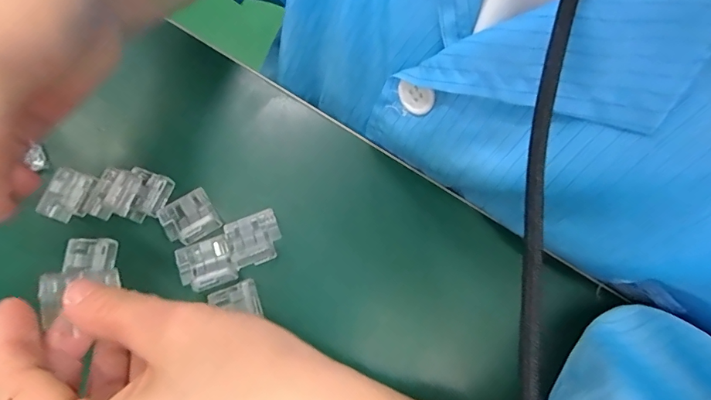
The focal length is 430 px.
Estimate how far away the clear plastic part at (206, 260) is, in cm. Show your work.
Edge pixels: (181, 283), (235, 264)
Physical size ≈ 3.0 cm
Size in the image = √((235 − 181)² + (283 − 264)²) = 57 px
Depth = focal length × physical size ÷ size in the image = 430 × 3.0 ÷ 57 = 22.6 cm
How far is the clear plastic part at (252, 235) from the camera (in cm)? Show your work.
Edge pixels: (229, 249), (280, 231)
Physical size ≈ 3.0 cm
Size in the image = √((280 − 229)² + (249 − 231)²) = 54 px
Depth = focal length × physical size ÷ size in the image = 430 × 3.0 ÷ 54 = 23.9 cm
